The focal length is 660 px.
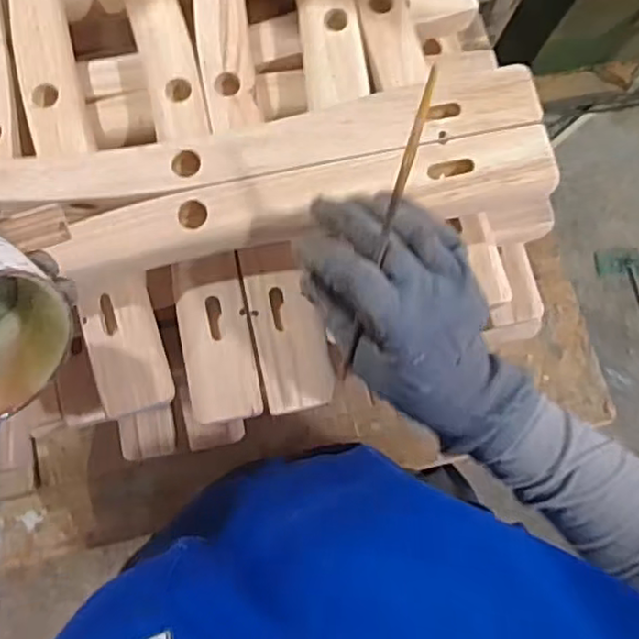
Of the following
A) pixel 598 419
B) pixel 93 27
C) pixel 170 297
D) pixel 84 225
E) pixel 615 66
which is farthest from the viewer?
pixel 615 66

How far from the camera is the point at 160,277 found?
1.457ft

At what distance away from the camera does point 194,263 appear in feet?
1.400

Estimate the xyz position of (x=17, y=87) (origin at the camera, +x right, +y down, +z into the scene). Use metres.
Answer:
(-0.210, -0.161, 0.434)

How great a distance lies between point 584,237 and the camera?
1483 mm

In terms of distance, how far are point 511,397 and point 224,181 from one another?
0.679ft

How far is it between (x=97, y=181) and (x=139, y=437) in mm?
225

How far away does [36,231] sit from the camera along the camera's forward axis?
329 mm

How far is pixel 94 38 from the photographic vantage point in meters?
0.539

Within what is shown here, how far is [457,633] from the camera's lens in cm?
27.6

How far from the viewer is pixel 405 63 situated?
0.451 metres

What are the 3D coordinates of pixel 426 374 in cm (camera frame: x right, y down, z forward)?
(5.4, 2.8, 35.0)

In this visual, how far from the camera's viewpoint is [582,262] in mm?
1492

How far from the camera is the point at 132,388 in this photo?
16.26 inches

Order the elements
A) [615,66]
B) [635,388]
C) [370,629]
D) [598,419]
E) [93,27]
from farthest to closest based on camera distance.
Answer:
[635,388]
[615,66]
[598,419]
[93,27]
[370,629]

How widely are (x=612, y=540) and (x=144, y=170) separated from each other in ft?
1.113

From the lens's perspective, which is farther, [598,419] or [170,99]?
[598,419]

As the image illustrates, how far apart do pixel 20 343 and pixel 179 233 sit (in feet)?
0.371

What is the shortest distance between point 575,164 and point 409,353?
1.273 metres

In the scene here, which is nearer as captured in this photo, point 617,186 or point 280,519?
point 280,519

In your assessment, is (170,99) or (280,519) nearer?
(280,519)

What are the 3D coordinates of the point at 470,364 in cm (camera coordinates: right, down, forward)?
(7.8, 2.3, 35.7)

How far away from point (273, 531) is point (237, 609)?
5.6 centimetres
